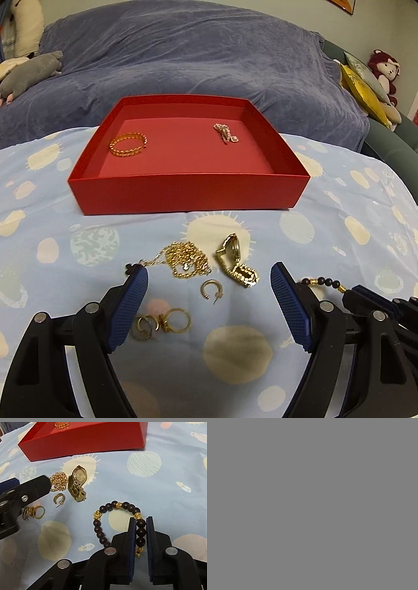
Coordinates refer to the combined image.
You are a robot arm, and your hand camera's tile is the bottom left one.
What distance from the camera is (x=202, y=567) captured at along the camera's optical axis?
0.061 m

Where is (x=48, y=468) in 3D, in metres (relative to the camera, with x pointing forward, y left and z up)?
(0.246, 0.097, 0.059)

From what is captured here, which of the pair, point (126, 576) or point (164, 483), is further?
point (164, 483)

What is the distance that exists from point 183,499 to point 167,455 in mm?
70

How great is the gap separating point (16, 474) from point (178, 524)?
310mm

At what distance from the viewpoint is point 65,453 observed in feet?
0.795

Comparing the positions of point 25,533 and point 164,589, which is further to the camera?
point 25,533

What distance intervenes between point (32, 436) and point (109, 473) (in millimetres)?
212

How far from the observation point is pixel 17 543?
195mm

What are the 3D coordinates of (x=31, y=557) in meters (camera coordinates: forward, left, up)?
(0.176, 0.096, -0.068)

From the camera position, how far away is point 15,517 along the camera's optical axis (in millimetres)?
87

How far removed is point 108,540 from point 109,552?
76 mm

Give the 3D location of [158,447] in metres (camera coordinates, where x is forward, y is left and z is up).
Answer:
(0.193, -0.076, 0.082)

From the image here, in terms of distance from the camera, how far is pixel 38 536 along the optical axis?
18.8 centimetres

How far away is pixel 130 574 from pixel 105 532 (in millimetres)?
92

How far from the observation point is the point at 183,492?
14.9cm

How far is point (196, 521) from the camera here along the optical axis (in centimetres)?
12.9

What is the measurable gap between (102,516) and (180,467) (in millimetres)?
110

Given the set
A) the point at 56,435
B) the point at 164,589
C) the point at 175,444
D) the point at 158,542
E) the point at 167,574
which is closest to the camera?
the point at 167,574

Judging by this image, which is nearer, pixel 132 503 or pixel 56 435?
pixel 132 503

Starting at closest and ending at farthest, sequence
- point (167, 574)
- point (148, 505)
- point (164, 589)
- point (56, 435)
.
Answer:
point (167, 574) < point (164, 589) < point (148, 505) < point (56, 435)

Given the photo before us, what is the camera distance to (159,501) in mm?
155

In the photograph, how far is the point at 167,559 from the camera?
6.9 cm
